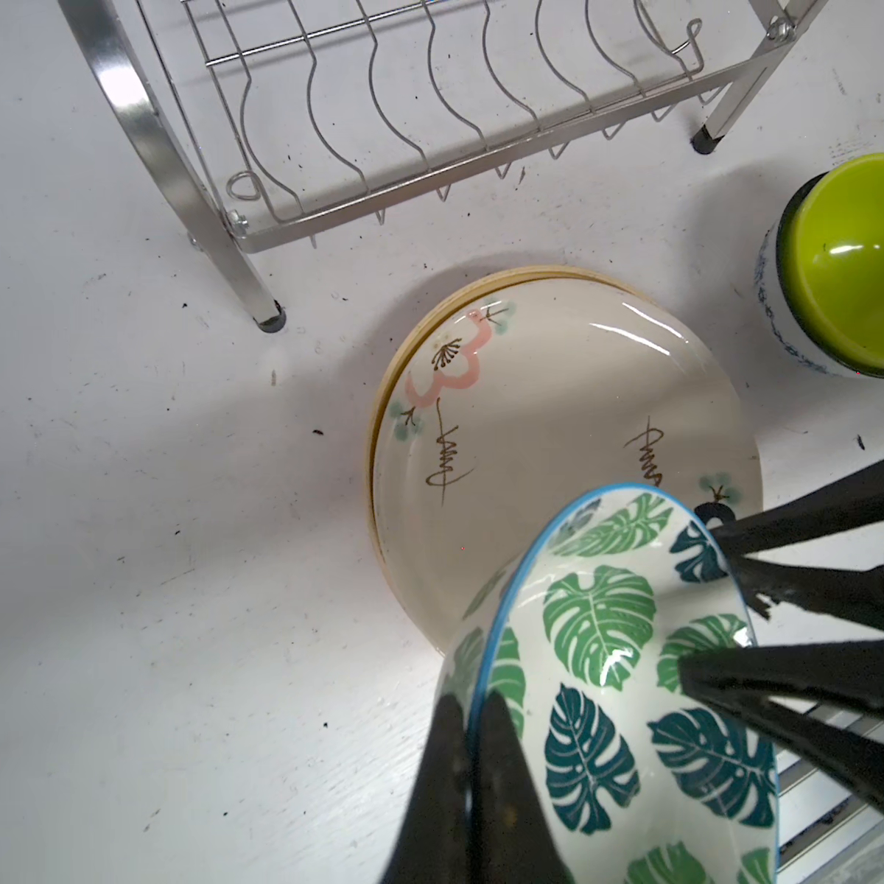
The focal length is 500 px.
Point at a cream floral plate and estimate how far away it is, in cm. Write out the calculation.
Location: (552, 428)
Opposite edges: (379, 559), (698, 338)
Span in pixels = √((698 − 379)² + (559 − 338)²) = 388 px
True span ≈ 19.6 cm
Distance from the camera = focal length × true span / span in pixels = 500 × 19.6 / 388 = 25.3 cm
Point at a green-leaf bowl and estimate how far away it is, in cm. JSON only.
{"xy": [605, 689], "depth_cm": 17.0}
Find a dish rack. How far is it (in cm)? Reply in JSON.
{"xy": [376, 100], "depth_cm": 31.0}
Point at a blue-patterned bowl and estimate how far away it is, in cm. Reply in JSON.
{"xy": [773, 306], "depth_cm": 27.9}
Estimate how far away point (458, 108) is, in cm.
31.9
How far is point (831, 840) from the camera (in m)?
0.28
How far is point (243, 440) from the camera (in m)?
0.27
